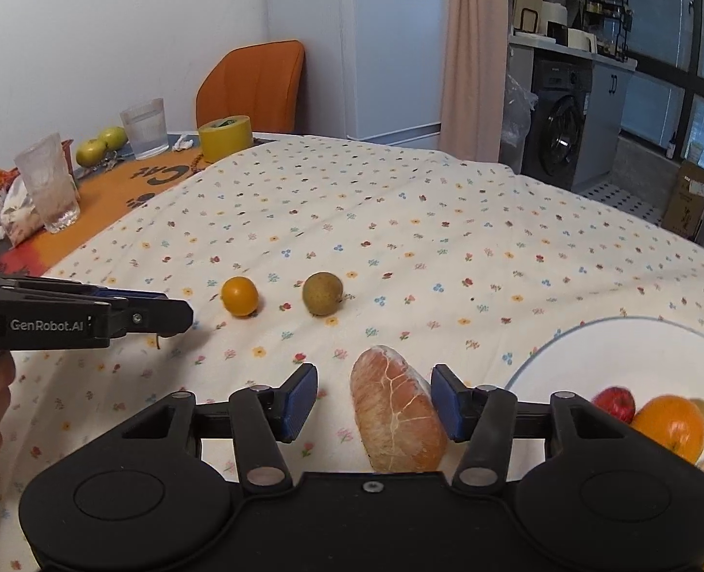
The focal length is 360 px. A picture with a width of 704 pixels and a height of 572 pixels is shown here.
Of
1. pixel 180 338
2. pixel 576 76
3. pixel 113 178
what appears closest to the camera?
pixel 180 338

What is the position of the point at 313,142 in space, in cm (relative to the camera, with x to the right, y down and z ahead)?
(-5.7, -20.6, 49.3)

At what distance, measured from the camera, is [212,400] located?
0.598 feet

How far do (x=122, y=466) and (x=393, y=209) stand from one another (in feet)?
0.968

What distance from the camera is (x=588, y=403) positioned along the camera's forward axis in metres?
0.075

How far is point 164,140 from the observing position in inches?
22.66

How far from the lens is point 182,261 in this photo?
28.6 cm

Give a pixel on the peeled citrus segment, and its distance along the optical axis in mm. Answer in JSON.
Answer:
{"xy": [398, 414], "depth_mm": 118}

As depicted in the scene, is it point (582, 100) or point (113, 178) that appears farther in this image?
point (582, 100)

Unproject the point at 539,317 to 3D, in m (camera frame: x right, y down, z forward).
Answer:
(0.117, 0.020, 0.206)

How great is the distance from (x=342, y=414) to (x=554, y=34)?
205.3cm

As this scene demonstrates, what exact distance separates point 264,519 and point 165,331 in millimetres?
161

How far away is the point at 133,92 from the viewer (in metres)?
0.952

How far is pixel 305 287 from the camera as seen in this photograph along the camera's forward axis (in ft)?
0.741

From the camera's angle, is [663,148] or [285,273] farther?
[663,148]

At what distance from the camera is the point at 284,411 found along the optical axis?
99 mm

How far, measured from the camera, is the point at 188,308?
0.194 meters

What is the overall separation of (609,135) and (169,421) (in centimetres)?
259.3
